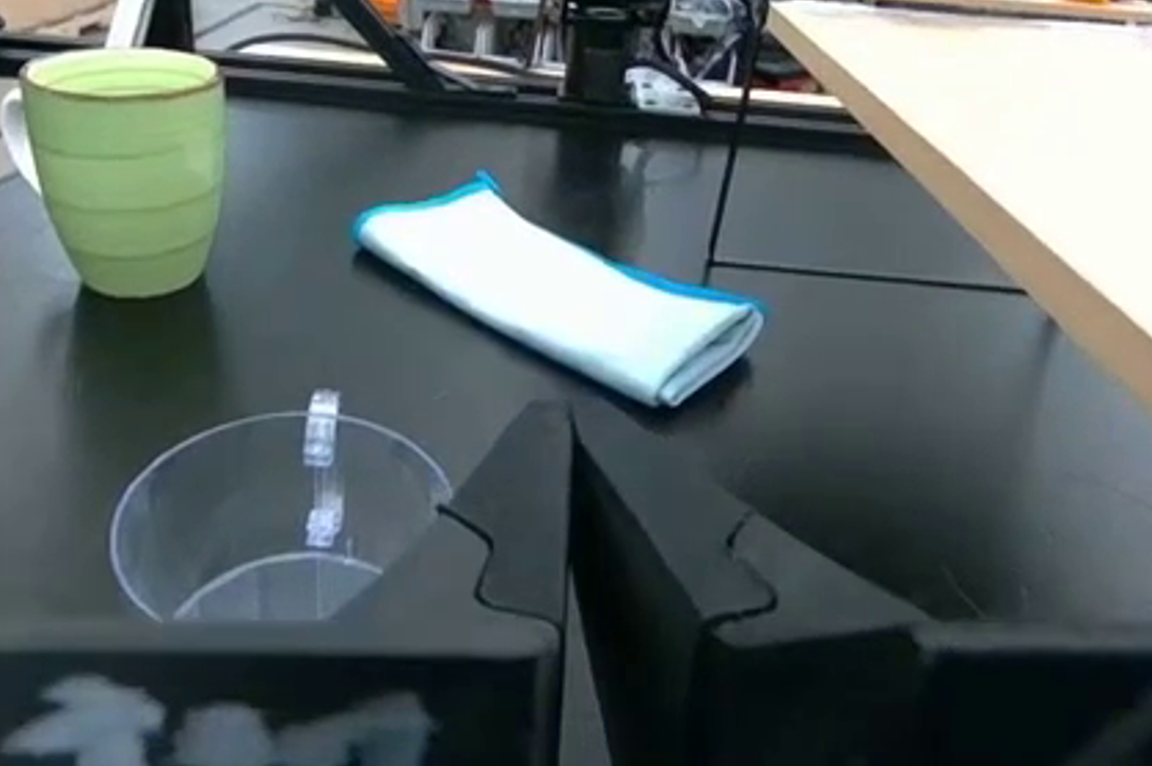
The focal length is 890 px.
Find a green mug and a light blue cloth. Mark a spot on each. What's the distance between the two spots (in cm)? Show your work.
Green mug: pixel (114, 114), depth ≈ 39.0 cm
Light blue cloth: pixel (646, 332), depth ≈ 41.9 cm
Gap in the image plane ≈ 25.8 cm
Depth gap = 41.9 − 39.0 = 2.9 cm
Straight-line distance = √(gap in the image plane² + depth gap²) = √(25.8² + 2.9²) = 26.0 cm
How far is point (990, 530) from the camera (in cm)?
32.9
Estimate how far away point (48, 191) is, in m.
0.419
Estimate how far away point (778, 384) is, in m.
0.408
